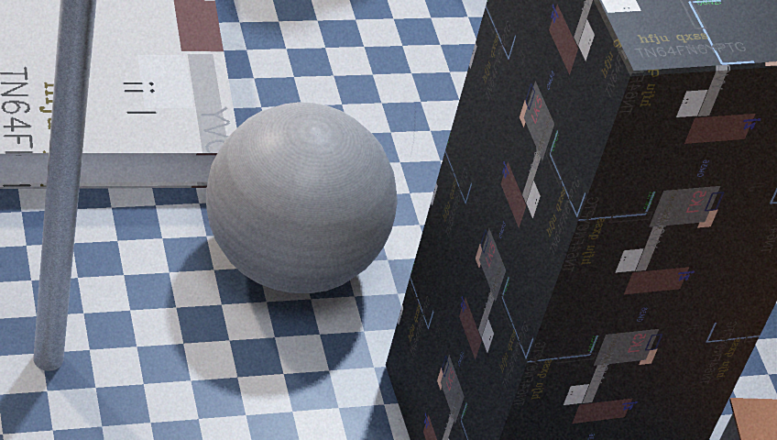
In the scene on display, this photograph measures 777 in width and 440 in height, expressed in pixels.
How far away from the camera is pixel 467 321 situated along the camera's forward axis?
0.523m

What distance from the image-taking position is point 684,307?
0.486 m

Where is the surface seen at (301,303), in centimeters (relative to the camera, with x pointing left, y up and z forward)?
(2.6, -2.5, 60.7)

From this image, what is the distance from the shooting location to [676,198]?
0.452 metres

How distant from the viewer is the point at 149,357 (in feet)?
1.912

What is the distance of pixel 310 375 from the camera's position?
589 mm

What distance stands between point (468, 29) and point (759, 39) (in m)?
0.281

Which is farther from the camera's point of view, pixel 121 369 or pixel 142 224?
pixel 142 224

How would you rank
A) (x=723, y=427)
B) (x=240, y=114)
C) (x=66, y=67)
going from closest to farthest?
(x=66, y=67)
(x=723, y=427)
(x=240, y=114)

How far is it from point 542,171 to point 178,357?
0.530ft

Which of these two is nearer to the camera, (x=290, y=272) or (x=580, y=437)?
(x=580, y=437)

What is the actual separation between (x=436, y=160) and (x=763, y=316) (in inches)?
7.21

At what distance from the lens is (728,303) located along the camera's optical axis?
490 millimetres

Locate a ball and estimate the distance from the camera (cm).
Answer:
(301,198), 56.8 cm

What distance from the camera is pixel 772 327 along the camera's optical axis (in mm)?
634

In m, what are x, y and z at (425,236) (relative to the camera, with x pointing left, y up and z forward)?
(-0.010, -0.004, 0.550)

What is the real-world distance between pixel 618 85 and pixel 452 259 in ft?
0.393

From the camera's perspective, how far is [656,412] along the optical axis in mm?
519
